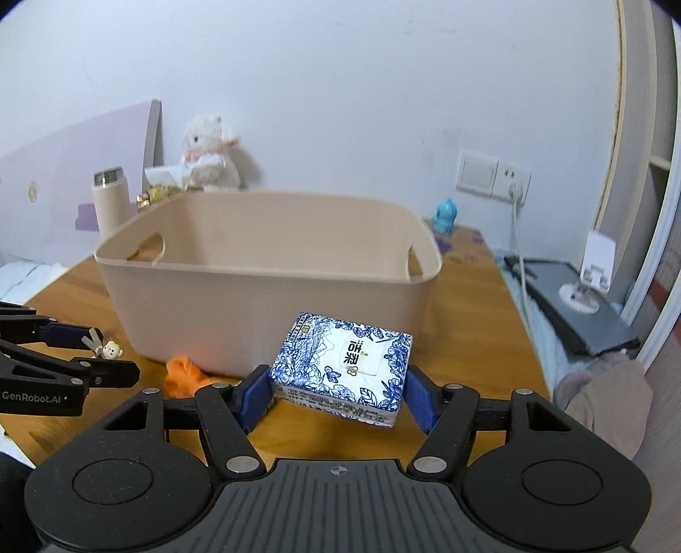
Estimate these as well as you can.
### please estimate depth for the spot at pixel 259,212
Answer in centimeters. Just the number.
37.7

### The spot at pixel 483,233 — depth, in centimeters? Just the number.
69.5

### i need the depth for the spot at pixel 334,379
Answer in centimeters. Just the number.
12.7

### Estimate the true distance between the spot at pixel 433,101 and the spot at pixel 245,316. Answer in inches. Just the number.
24.2

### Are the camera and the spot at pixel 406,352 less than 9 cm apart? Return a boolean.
False

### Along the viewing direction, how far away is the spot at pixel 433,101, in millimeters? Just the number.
563

